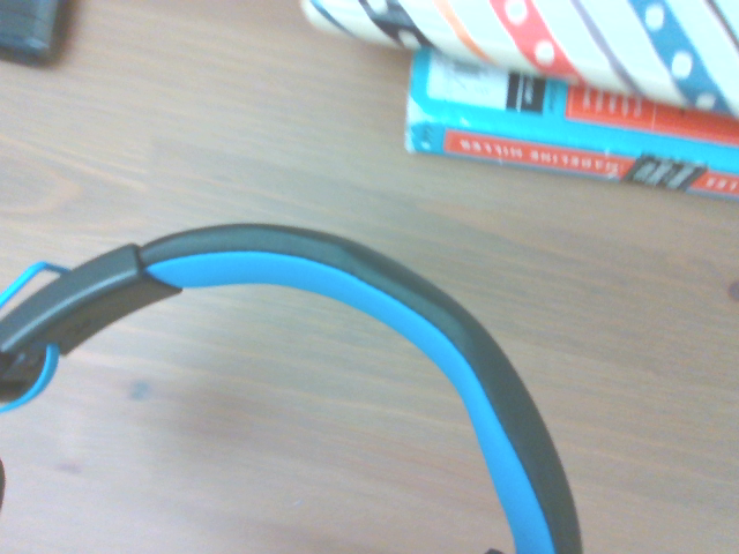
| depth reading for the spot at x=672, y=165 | 24.1 centimetres |
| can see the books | yep |
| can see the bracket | nope |
